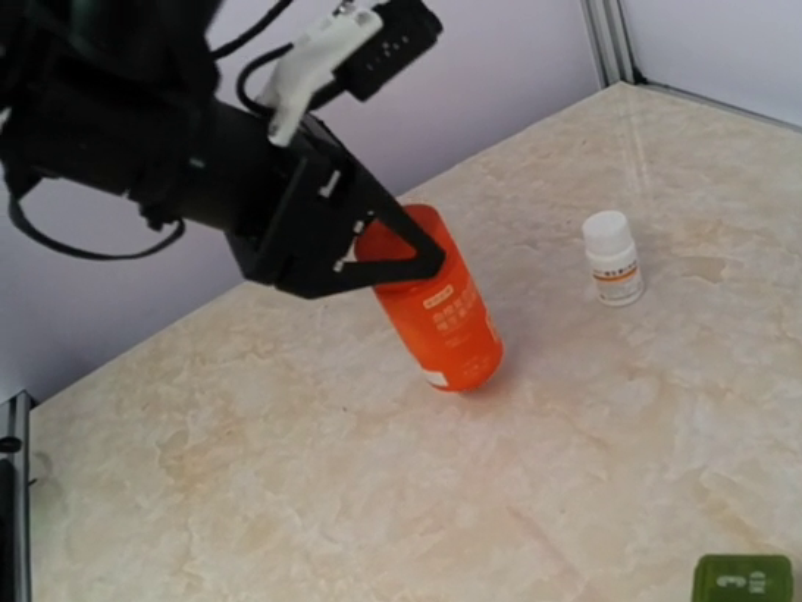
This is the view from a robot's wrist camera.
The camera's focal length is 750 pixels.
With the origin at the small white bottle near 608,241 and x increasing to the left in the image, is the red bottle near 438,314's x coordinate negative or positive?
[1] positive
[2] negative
1

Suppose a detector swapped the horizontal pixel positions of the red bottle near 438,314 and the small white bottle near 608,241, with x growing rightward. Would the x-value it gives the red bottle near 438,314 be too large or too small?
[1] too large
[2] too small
1

